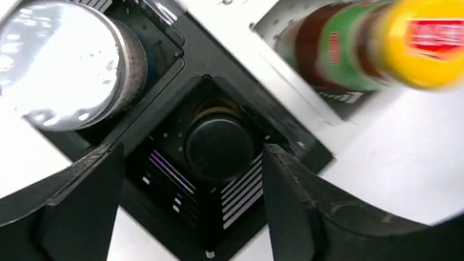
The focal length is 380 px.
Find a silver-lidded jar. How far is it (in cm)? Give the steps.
Position in the image: (69, 67)
Endpoints: (25, 117), (105, 15)
Size in the image = √((105 − 25)² + (117 − 15)²) = 130 px
Actual size ≈ 5.7 cm
Depth = focal length × actual size ÷ size in the image = 380 × 5.7 ÷ 130 = 16.7 cm
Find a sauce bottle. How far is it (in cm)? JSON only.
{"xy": [424, 39], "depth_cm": 11.6}
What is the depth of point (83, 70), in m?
0.162
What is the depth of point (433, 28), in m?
0.116
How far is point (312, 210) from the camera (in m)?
0.081
